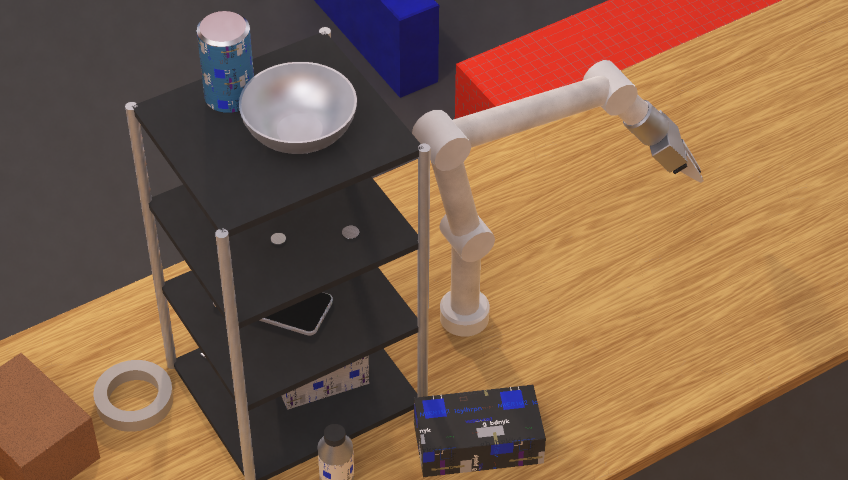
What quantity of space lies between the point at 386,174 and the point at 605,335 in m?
0.484

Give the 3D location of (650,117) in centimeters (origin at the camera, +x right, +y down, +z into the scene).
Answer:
(34.4, -18.6, 276.1)

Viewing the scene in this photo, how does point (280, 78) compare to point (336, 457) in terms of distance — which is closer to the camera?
point (280, 78)

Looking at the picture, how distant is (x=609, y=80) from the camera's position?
8.882ft

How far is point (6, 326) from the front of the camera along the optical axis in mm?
3837

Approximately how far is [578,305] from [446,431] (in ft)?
1.183

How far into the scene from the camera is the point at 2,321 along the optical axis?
12.618 ft

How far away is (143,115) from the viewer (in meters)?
2.333

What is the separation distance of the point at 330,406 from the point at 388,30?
5.562 ft

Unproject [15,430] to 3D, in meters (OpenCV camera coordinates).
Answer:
(-0.571, 0.266, 2.539)

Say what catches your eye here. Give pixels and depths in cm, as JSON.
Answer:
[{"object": "bottle", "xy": [335, 454], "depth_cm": 253.1}, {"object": "can", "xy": [224, 59], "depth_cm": 226.2}]

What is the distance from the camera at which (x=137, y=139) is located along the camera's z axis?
2379 millimetres

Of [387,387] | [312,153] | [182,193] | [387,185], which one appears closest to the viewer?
[312,153]

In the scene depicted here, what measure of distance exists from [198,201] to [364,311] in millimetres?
416

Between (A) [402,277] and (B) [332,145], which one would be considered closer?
(B) [332,145]

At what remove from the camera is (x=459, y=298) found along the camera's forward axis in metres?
2.740

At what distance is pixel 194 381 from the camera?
2.708 m

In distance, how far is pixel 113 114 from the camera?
168.14 inches
